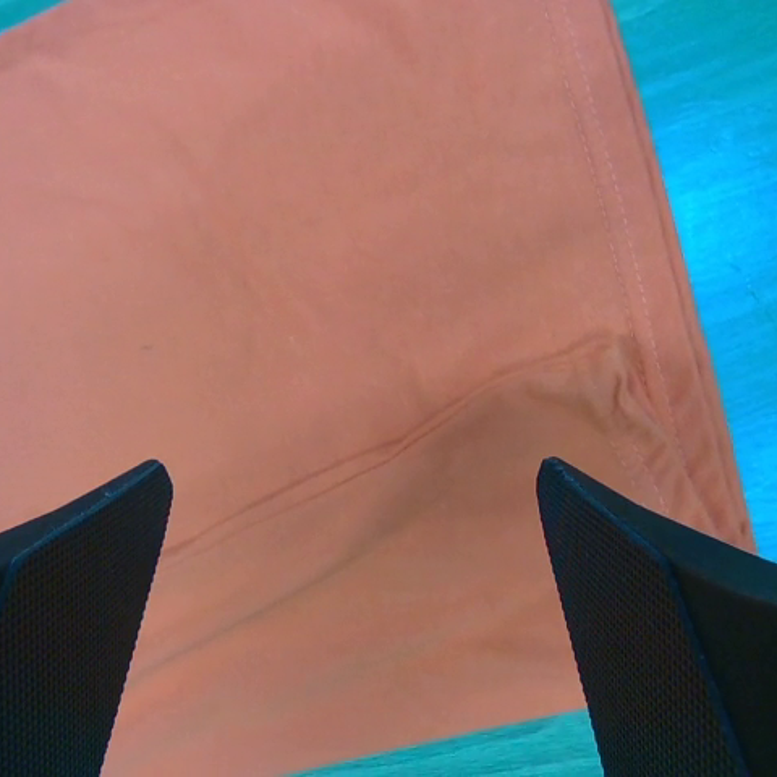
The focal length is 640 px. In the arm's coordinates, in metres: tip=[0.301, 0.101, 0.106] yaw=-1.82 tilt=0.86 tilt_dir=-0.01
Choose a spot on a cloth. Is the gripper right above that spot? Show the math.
Cloth: at (335, 258)
Spot straight below the gripper: (424, 433)
Error right in the picture ≈ -0.033 m
Error up in the picture ≈ 0.066 m
Picture right, in the arm's axes = (cos(yaw), sin(yaw)) = (cos(-1.82), sin(-1.82)) = (-0.247, -0.969)
Picture up, in the arm's axes = (-sin(yaw), cos(yaw)) = (0.969, -0.247)
Move = error right × picture right + error up × picture up = -0.033 × (-0.247, -0.969) + 0.066 × (0.969, -0.247) = (0.072, 0.016) m
New position = tip + move = (0.301, 0.101) + (0.072, 0.016) = (0.373, 0.117) m
Length of the move = √(0.072² + 0.016²) = 0.074 m
Lined up (within 0.02 m)? 0.074 ≥ 0.02, so no
